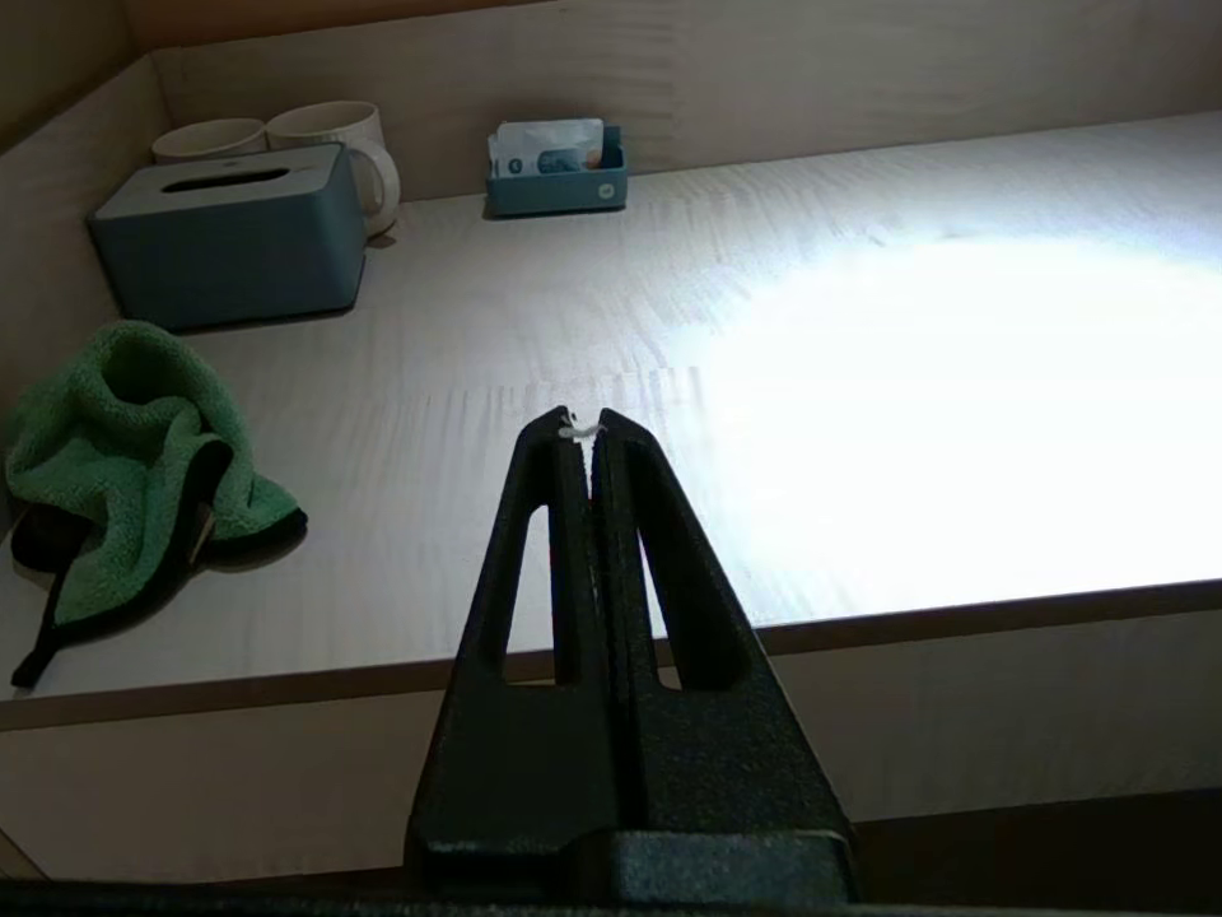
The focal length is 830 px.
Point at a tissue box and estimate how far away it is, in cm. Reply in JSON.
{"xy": [227, 233], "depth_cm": 54.0}
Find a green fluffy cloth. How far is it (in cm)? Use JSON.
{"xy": [130, 454], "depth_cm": 39.8}
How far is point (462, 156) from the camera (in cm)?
72.7
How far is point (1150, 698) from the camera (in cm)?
36.8
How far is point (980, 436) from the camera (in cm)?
41.4
